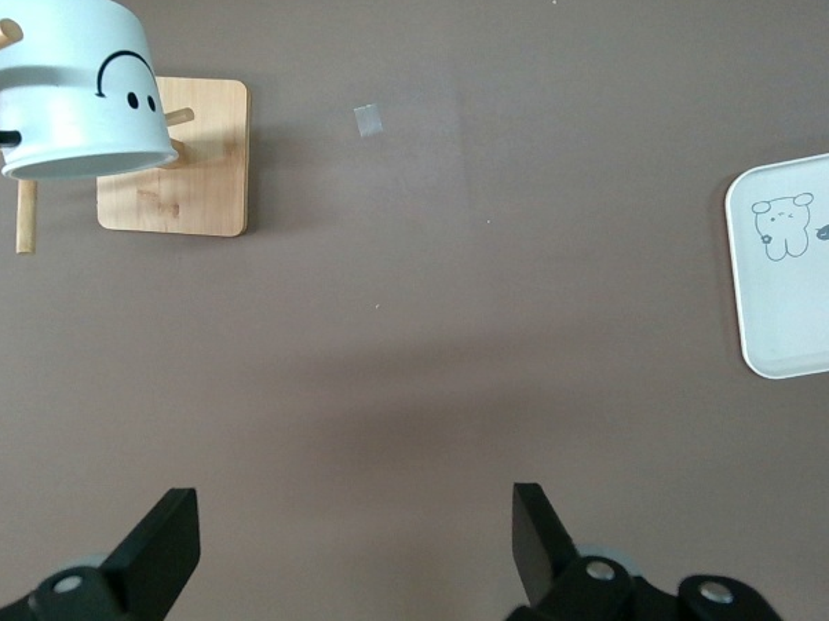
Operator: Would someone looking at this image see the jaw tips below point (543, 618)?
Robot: No.
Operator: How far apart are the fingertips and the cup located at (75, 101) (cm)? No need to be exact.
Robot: About 26 cm.
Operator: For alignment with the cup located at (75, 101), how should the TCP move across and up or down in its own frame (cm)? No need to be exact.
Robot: 16 cm left and 16 cm up.
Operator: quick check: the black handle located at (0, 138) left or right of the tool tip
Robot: Left.
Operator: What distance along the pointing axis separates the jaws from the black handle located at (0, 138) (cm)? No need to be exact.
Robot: About 12 cm.
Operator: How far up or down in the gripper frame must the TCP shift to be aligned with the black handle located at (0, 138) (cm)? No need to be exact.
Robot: 13 cm up.
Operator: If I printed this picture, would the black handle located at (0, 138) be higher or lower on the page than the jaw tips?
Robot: Higher.
